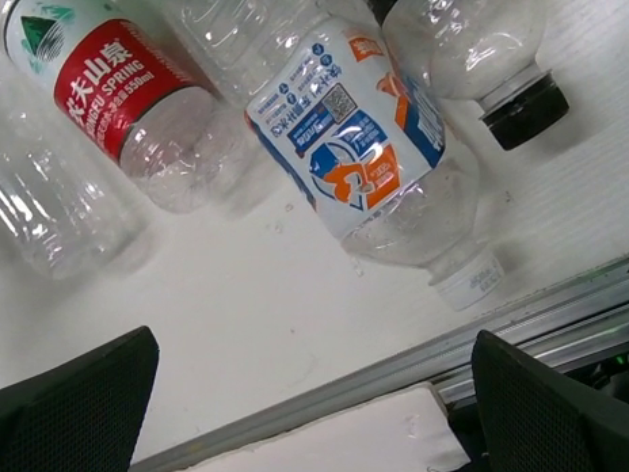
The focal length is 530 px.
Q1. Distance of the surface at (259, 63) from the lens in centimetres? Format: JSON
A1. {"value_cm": 22.6}

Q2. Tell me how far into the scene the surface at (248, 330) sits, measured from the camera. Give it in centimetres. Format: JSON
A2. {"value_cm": 35.6}

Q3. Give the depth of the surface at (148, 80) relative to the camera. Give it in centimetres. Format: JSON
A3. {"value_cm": 27.4}

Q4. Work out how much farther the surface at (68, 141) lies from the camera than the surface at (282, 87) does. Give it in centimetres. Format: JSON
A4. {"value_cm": 15.2}

